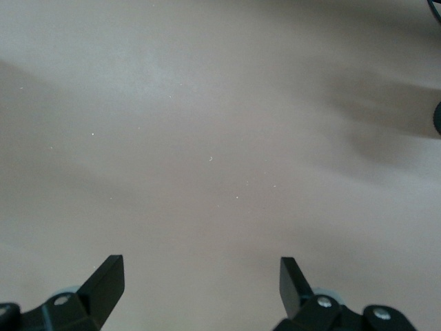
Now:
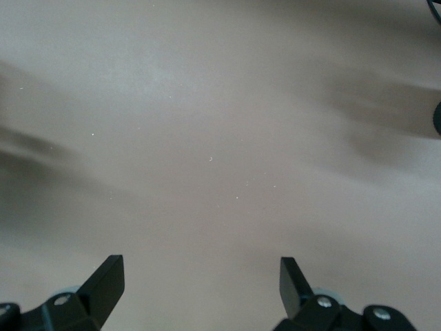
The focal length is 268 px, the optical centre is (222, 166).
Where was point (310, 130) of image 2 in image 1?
[310, 130]
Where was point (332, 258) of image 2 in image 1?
[332, 259]
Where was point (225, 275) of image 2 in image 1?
[225, 275]
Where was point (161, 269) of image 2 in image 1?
[161, 269]
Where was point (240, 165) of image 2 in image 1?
[240, 164]
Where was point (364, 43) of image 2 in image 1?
[365, 43]
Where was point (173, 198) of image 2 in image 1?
[173, 198]
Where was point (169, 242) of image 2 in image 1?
[168, 242]
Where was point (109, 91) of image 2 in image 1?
[109, 90]
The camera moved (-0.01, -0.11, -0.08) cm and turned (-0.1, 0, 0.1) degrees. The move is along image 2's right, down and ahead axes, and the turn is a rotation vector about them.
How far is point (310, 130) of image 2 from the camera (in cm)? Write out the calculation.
Match in image 1: (310, 130)
Lens distortion: small
Corrected for the turn = (310, 130) rotated by (0.1, 0, -0.1) degrees = (310, 129)
Shift in y = 129 - 130 = -1 px, too small to triangulate
Depth by eye ≈ 55.6 cm
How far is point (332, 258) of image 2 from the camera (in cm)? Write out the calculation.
Match in image 1: (332, 259)
Lens distortion: small
Corrected for the turn = (332, 259) rotated by (0.1, 0, -0.1) degrees = (332, 258)
Shift in x = 332 - 332 = 0 px, too small to triangulate
Depth by eye ≈ 57.8 cm
